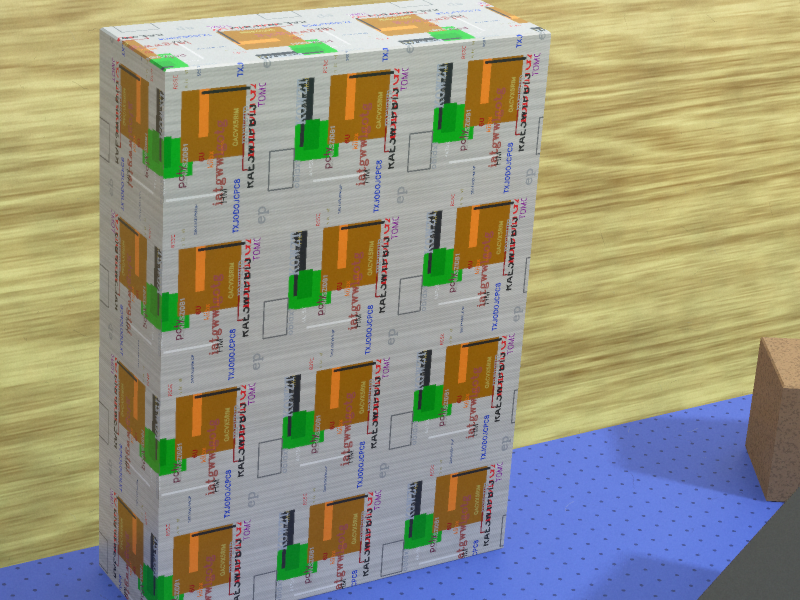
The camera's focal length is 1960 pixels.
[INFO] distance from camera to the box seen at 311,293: 29 in
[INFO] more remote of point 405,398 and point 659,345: point 659,345
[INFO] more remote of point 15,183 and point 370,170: point 15,183
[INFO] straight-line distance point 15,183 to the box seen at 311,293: 16 in
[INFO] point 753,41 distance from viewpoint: 53 in
